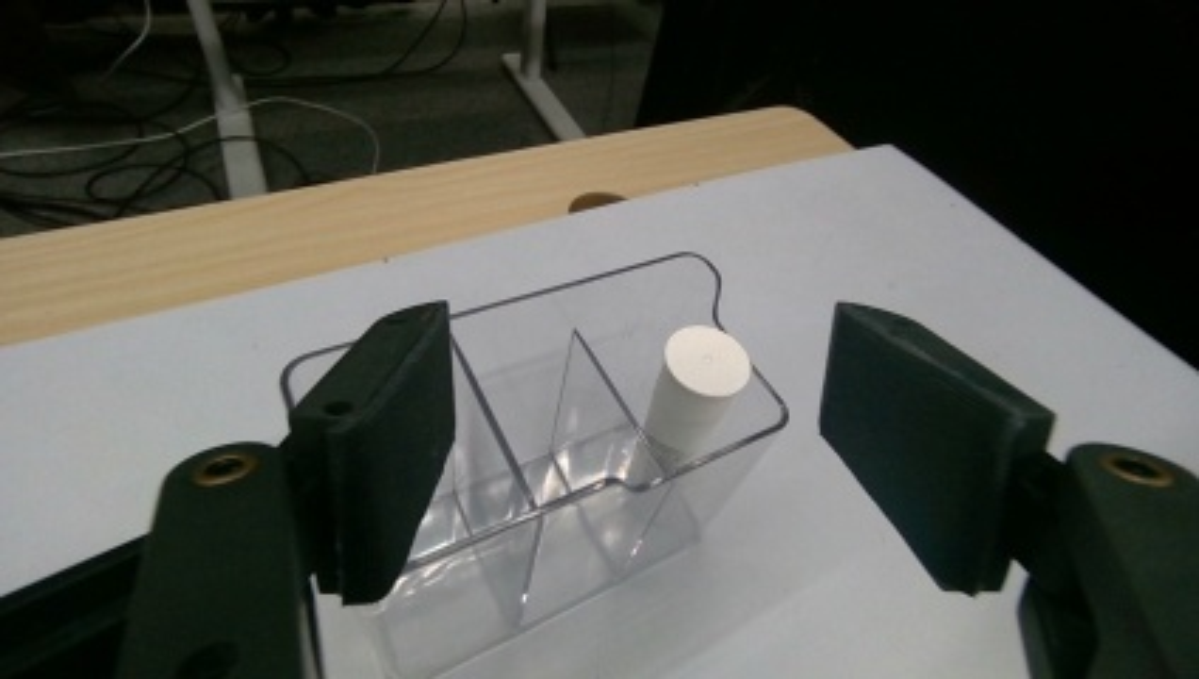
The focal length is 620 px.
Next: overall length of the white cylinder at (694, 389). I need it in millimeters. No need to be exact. 40 millimetres
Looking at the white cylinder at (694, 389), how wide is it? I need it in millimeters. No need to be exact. 21 millimetres
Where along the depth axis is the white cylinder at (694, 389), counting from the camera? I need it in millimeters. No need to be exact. 175 millimetres
